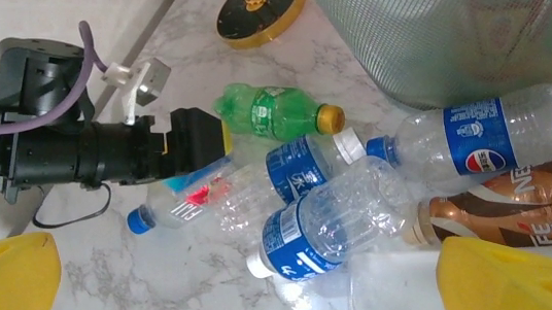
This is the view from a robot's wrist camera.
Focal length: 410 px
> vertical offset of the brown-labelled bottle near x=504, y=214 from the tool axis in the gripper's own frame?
down by 11.1 centimetres
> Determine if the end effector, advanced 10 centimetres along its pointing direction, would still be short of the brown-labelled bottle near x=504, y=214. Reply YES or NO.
YES
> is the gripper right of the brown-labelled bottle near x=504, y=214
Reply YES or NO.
NO
